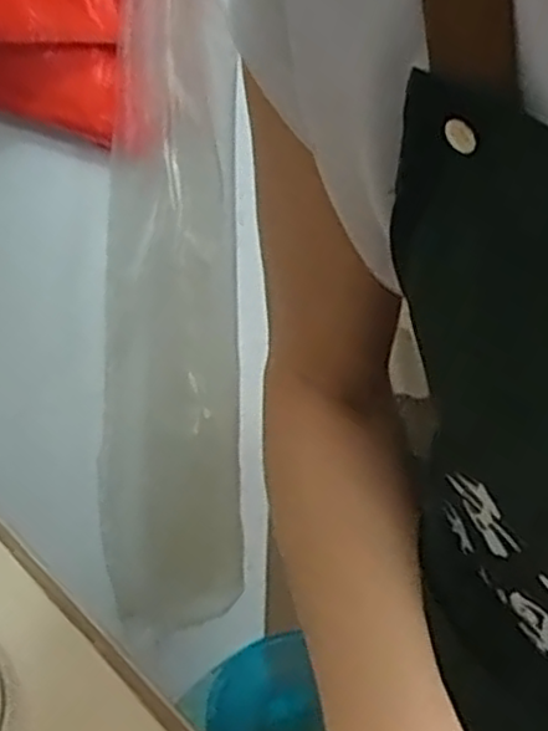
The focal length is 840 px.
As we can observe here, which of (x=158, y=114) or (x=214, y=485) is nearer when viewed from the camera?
(x=158, y=114)

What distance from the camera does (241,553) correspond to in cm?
110.4

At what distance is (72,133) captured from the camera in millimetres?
773

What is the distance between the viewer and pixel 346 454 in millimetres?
378

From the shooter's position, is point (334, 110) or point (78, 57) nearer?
point (334, 110)

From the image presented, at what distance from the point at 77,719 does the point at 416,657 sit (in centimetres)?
46.3

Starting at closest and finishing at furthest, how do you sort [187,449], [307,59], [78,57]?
1. [307,59]
2. [78,57]
3. [187,449]

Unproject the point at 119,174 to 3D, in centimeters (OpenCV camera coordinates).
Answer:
(-14.8, -18.3, 79.6)

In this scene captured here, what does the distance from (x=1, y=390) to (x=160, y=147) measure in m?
0.311

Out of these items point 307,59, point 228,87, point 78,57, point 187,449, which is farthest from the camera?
point 187,449

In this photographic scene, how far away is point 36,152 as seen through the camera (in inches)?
32.09

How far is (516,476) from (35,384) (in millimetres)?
713

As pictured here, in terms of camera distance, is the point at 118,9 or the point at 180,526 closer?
the point at 118,9

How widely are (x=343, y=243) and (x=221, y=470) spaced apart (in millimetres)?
685

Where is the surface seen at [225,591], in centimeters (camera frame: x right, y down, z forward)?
(-6.4, 29.6, 110.9)

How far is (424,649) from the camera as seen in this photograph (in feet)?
1.151

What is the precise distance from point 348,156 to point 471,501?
0.140 metres

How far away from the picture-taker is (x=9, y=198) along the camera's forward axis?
2.658 feet

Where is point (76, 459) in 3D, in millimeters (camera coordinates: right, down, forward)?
(-232, 110, 979)

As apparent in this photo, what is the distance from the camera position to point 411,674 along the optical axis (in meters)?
0.343

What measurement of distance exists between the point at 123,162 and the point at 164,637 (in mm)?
613

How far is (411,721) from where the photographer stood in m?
0.330

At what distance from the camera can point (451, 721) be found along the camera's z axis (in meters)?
0.329
